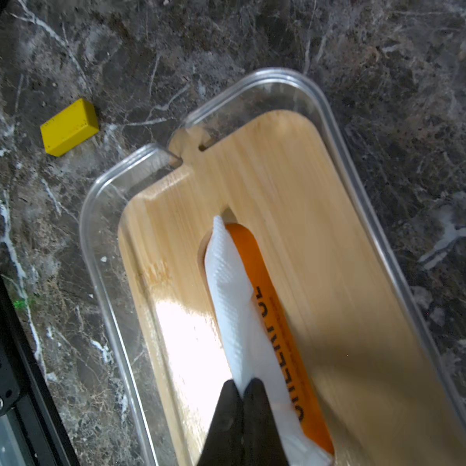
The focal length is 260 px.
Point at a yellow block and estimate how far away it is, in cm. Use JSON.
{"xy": [73, 125], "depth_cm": 25.2}
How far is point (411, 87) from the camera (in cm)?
17.6
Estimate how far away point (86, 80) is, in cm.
26.7
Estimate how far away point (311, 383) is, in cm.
10.4
